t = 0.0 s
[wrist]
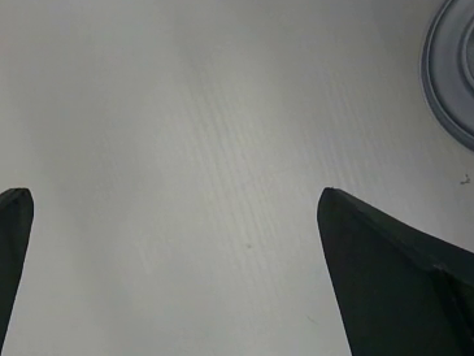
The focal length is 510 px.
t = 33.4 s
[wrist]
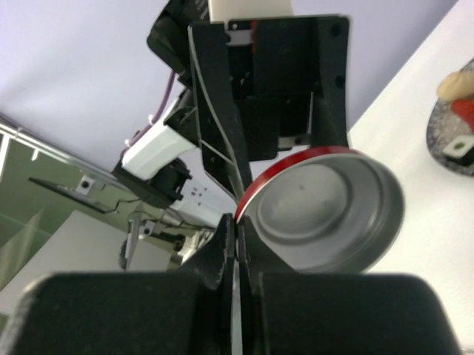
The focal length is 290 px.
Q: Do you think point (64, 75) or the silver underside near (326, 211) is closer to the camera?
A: silver underside near (326, 211)
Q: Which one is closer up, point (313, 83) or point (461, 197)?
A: point (313, 83)
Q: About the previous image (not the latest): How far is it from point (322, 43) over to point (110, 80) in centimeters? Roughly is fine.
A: 12
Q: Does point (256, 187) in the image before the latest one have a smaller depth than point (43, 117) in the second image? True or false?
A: true
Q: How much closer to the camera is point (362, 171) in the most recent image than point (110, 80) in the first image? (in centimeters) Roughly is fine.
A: 13
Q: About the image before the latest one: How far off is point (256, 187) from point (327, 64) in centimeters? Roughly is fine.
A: 8
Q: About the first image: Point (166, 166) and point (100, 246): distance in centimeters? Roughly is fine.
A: 8
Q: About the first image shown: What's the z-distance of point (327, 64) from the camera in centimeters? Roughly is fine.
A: 25
